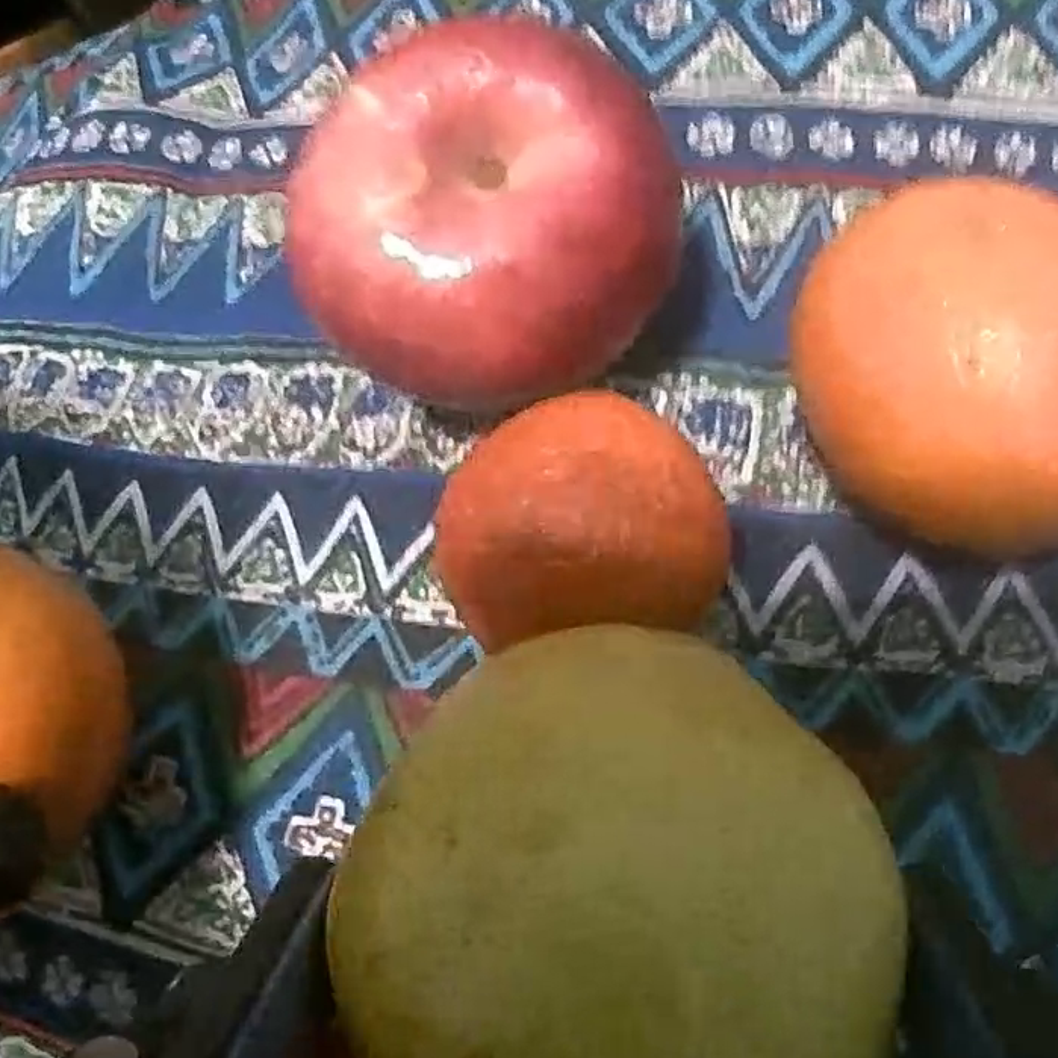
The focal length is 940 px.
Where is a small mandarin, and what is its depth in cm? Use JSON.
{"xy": [580, 519], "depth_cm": 13.1}
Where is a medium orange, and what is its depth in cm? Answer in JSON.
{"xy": [981, 364], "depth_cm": 11.9}
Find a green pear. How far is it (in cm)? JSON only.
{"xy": [616, 949], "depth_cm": 8.3}
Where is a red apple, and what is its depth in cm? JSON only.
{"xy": [486, 212], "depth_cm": 13.2}
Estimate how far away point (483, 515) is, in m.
0.135
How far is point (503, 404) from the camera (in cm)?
15.5
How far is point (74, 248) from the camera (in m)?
0.199
